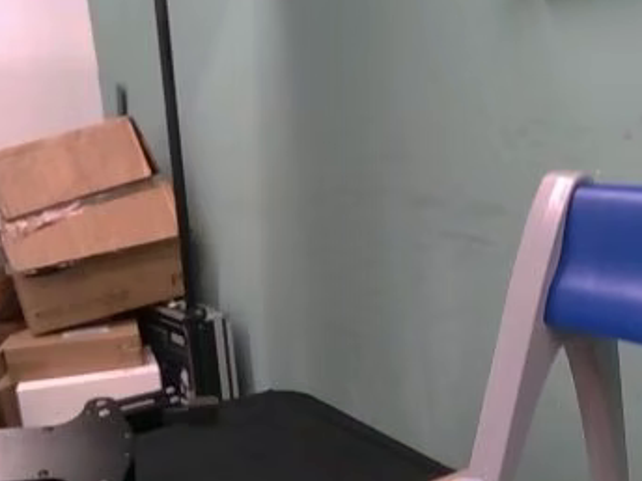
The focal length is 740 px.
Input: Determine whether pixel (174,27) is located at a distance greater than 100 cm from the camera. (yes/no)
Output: Yes.
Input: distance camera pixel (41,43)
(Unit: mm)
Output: The camera is 2500 mm from pixel (41,43).
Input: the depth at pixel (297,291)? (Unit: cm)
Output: It's about 150.6 cm away.
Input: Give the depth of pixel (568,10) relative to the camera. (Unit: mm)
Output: It's about 815 mm away.
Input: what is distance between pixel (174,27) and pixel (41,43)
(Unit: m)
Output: roughly 0.781 m
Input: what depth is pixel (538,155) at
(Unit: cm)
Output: Approximately 87.6 cm.
